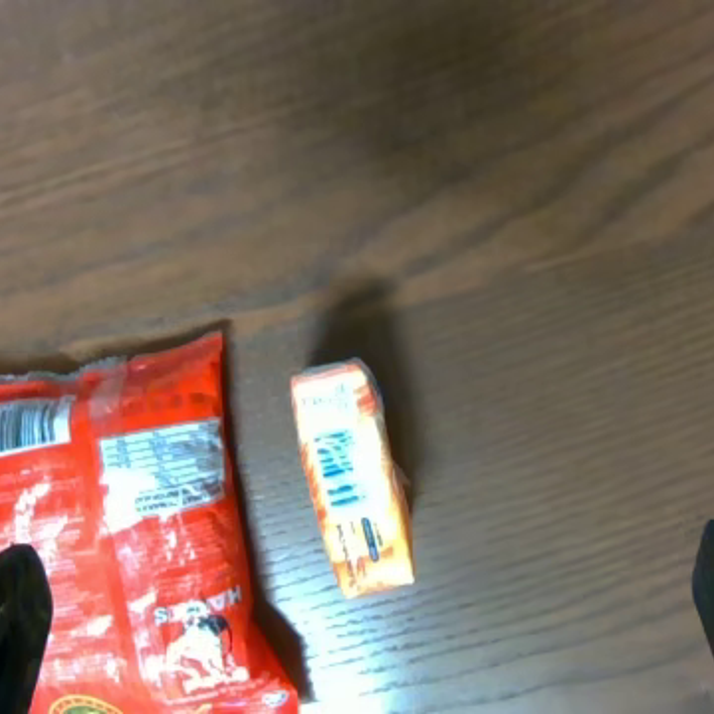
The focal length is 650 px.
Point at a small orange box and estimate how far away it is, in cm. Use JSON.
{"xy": [354, 476], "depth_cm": 20.8}
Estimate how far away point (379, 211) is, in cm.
25.6
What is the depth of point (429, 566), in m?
0.258
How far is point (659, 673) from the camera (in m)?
0.255
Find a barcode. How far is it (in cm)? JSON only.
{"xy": [20, 425], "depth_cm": 23.6}
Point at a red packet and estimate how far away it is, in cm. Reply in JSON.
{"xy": [116, 534], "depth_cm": 23.1}
